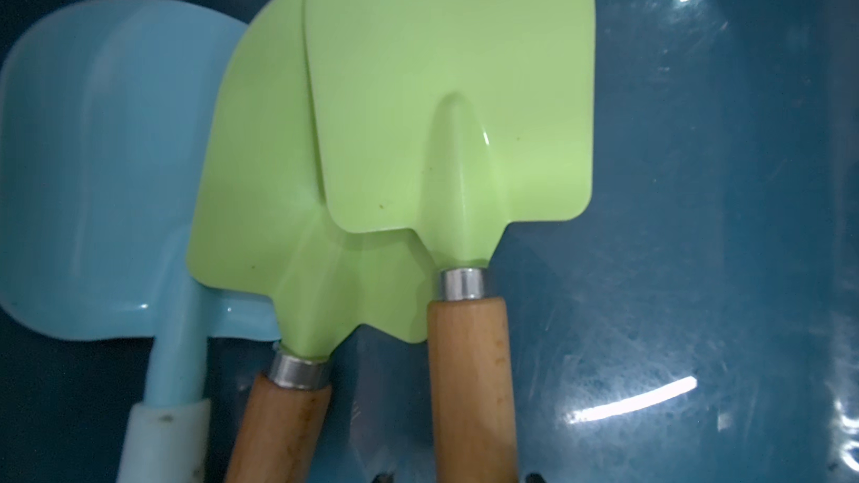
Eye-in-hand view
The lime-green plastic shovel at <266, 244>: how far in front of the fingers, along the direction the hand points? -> 25 mm.
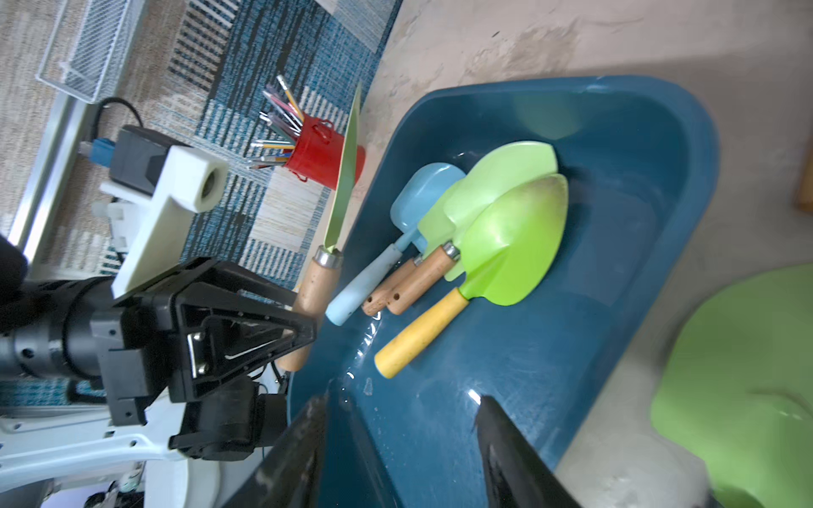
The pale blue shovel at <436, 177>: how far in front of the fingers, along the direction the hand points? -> 235 mm.
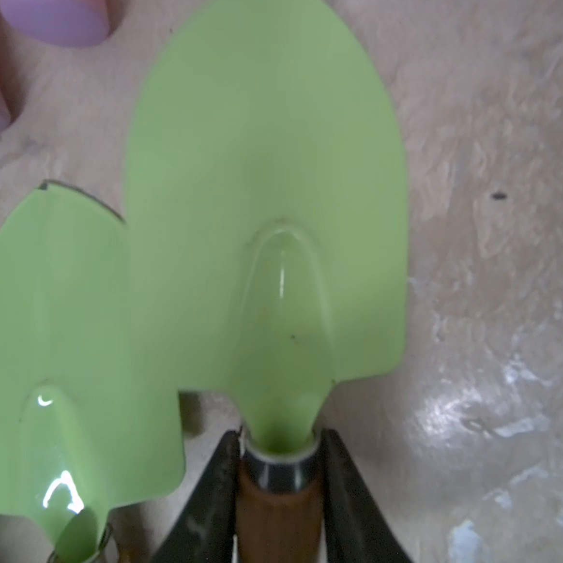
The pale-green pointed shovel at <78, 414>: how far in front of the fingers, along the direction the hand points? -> 6 mm.
